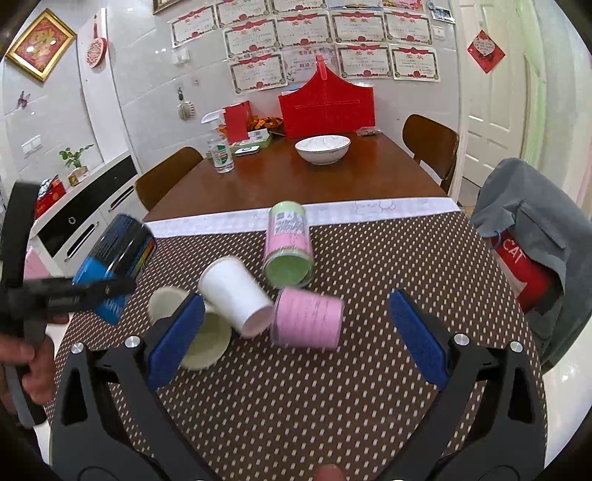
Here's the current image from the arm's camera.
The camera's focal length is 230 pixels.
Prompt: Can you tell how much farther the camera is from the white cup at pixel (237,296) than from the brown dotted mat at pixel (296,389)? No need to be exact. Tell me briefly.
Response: 48 mm more distance.

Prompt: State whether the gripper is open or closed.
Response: Open

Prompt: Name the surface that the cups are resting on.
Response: A table with a brown, white-patterned cloth

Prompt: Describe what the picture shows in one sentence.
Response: An open gripper with blue pads reaches over a table where several cups and a pink-and-green canister sit on a patterned cloth, while a hand at the left holds a black device near a dark cup and certificates hang on the wall behind.

